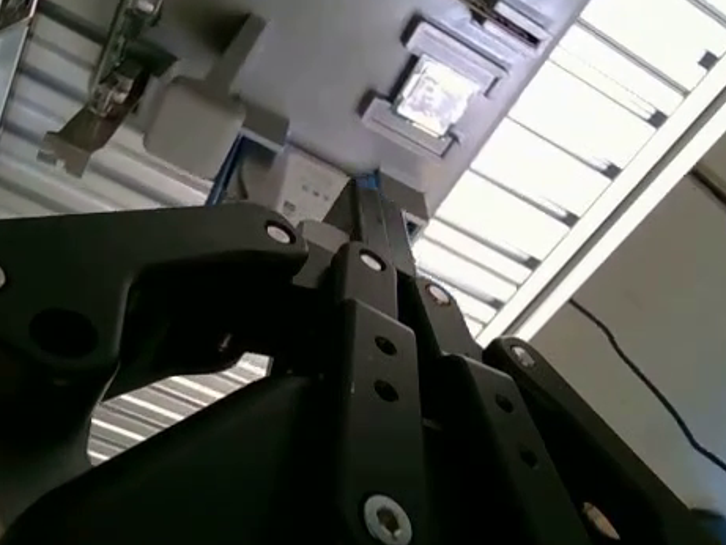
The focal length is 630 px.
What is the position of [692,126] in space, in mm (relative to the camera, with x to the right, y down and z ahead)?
(198, -88, 374)

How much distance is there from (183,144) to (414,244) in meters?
0.220

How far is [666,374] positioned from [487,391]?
5.684ft

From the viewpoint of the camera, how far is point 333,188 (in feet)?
1.139

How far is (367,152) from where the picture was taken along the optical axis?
36.7 cm

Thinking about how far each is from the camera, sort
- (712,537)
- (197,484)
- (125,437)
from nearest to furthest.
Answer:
(197,484) → (712,537) → (125,437)

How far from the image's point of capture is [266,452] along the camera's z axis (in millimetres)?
74

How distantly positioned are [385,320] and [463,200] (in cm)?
30.7

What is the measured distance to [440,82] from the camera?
0.333 meters

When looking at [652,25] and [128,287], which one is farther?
[652,25]

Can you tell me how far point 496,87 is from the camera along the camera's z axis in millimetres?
337

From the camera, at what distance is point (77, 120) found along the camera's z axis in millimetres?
257

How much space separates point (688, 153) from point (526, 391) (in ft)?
1.087

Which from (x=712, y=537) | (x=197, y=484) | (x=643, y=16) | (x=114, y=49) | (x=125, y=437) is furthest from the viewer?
(x=125, y=437)

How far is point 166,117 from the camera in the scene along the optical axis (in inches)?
8.37

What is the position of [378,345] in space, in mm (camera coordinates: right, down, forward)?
(2, 11, 94)

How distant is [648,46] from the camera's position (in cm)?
34.3

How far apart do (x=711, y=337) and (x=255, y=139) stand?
155.6cm

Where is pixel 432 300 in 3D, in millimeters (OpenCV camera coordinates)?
(13, 5, 121)

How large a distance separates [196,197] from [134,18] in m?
0.150

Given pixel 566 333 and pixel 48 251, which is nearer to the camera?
pixel 48 251

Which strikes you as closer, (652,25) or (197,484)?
(197,484)

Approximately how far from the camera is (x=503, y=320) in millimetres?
452
